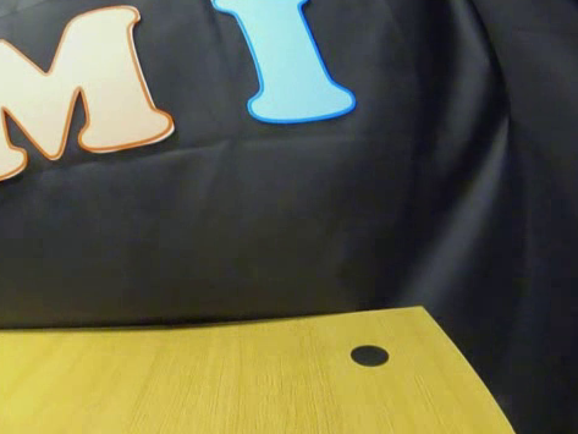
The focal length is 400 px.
### Does the spot at 137,368 lie farther from the camera than the spot at 439,286?
No.

### Which one is less deep in the scene, the spot at 304,419 or the spot at 27,51?
spot at 304,419

### Tell me if the spot at 61,212 is beyond 70 centimetres from the camera.
No.

### What is the distance between the camera and the spot at 104,281? Give it in centimetres. Digits only.
62.7

